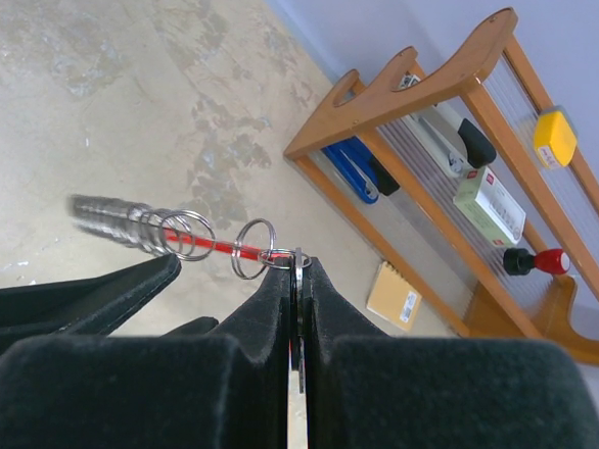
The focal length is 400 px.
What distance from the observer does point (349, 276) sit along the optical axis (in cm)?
62.1

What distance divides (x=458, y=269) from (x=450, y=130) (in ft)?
1.23

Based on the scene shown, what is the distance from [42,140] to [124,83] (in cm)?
11.1

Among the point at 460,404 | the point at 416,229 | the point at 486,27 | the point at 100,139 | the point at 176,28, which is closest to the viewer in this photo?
the point at 460,404

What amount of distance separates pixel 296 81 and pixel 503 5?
0.28 meters

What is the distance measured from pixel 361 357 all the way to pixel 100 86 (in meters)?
0.50

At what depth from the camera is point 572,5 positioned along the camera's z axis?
0.42 m

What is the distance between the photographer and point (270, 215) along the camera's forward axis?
0.55m

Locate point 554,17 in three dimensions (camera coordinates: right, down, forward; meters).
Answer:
(0.283, -0.229, 0.437)

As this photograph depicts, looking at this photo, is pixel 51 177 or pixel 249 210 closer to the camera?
pixel 51 177

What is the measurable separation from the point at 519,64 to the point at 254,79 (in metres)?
0.33

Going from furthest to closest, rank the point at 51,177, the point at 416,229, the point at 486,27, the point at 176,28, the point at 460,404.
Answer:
1. the point at 416,229
2. the point at 176,28
3. the point at 51,177
4. the point at 486,27
5. the point at 460,404

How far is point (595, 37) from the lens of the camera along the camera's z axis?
431 millimetres

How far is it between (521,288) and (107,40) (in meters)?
0.67

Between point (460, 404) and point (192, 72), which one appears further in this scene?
point (192, 72)

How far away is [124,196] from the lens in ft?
1.48

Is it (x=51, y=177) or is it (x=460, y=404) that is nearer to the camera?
(x=460, y=404)

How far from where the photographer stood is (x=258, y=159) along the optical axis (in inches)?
21.64

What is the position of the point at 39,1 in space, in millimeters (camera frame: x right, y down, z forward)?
(-276, -237, 419)

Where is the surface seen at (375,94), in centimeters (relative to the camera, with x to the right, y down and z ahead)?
(8.7, -14.9, 45.7)

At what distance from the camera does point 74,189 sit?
42.5cm

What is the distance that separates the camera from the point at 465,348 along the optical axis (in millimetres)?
33

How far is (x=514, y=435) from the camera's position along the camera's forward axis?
0.03 meters
